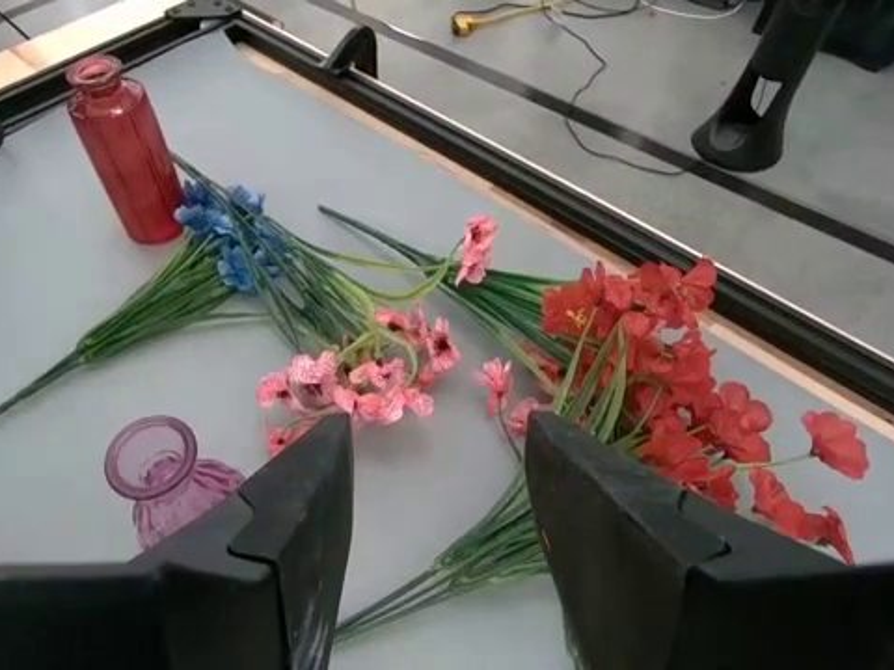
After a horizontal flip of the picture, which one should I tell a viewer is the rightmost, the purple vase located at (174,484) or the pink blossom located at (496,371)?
the purple vase

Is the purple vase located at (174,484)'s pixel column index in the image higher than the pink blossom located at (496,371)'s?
no

